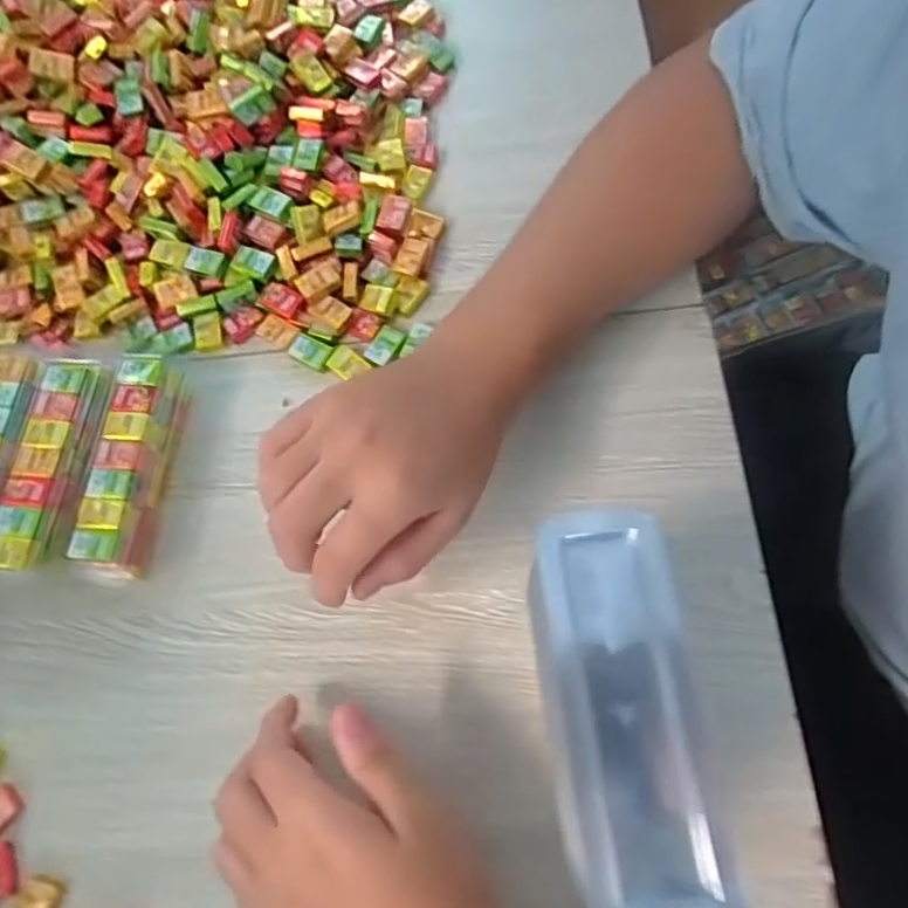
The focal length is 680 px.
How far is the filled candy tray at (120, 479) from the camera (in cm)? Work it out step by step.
Endpoints: (158, 355), (105, 570)
Actual size ~ 13.1 cm
Apparent size = sqrt((158 - 105)**2 + (570 - 355)**2) = 221 px
Depth = focal length * actual size / apparent size = 680 * 13.1 / 221 = 40.3 cm
